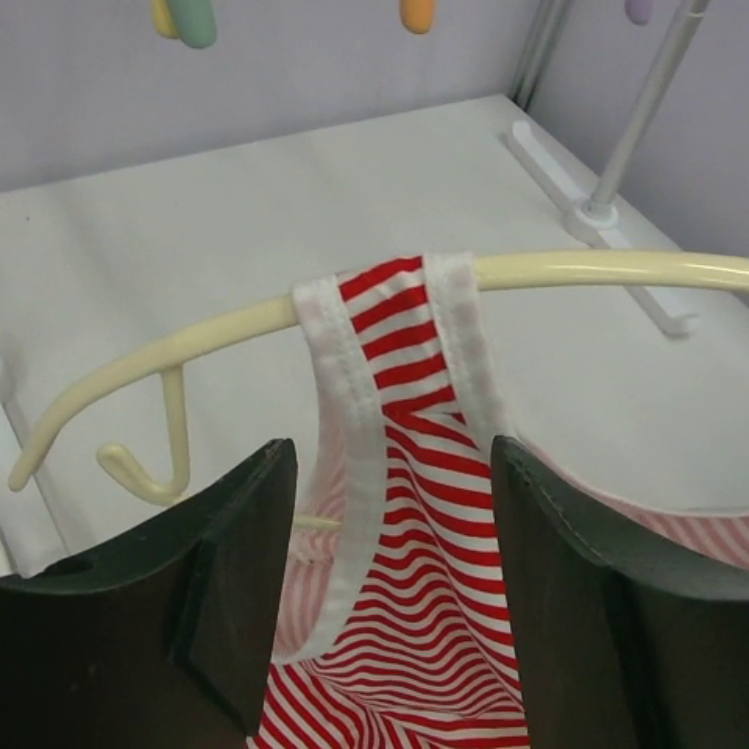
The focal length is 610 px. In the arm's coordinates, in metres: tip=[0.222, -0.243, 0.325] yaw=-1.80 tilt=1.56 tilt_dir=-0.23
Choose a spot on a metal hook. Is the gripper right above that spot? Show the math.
Metal hook: pixel (172, 386)
Where the gripper would land: (360, 543)
Error right in the picture ~ -0.062 m
Error up in the picture ~ 0.032 m
Picture right, in the arm's axes = (cos(yaw), sin(yaw)) = (cos(-1.80), sin(-1.80)) = (-0.227, -0.974)
Picture up, in the arm's axes = (-sin(yaw), cos(yaw)) = (0.974, -0.227)
Move = error right * picture right + error up * picture up = -0.062 * (-0.227, -0.974) + 0.032 * (0.974, -0.227) = (0.045, 0.053) m
Target = tip + move = (0.222, -0.243) + (0.045, 0.053) = (0.267, -0.190) m
Length of the move = sqrt(0.045**2 + 0.053**2) = 0.070 m
Lined up (within 0.02 m)? 0.070 >= 0.02, so no
